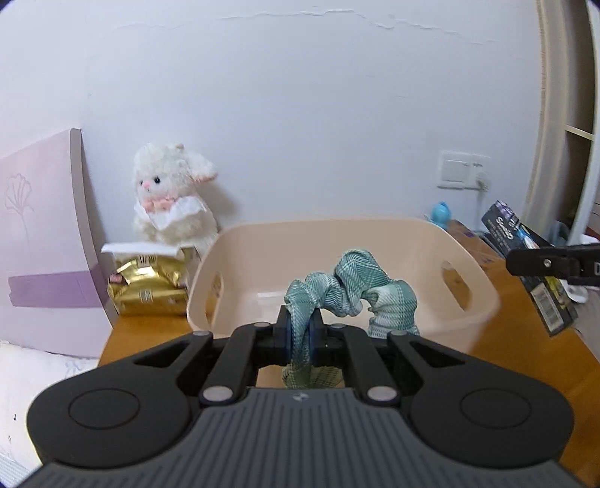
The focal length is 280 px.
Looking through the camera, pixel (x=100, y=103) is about 400 millimeters away.
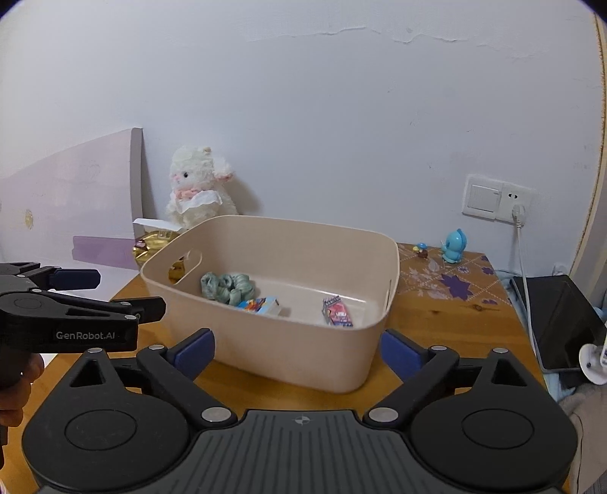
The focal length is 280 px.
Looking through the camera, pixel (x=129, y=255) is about 680 millimeters away.
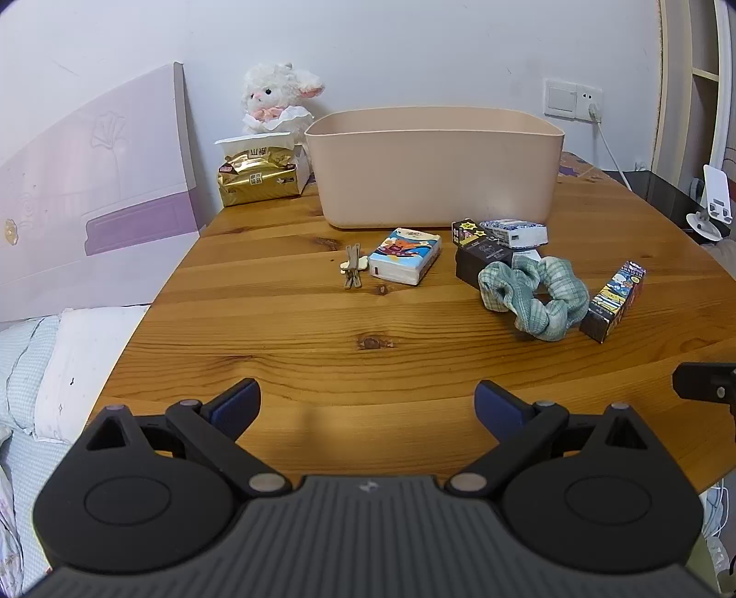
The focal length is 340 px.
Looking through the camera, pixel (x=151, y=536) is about 38 millimeters away.
